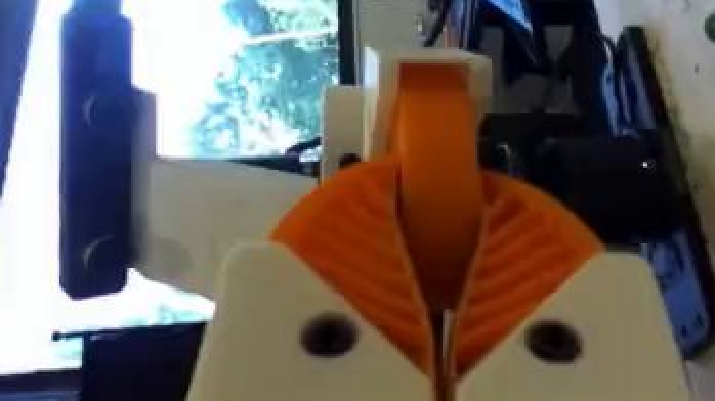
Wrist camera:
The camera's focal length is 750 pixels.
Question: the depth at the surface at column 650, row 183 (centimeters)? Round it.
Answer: 41 cm

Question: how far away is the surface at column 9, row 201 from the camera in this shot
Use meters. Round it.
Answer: 2.36 m

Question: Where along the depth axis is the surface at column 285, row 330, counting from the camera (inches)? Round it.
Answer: 5 in

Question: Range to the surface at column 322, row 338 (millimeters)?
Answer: 121 mm

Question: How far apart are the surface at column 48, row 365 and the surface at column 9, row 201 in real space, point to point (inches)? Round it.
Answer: 20 in

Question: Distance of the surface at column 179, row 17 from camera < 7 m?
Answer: Yes

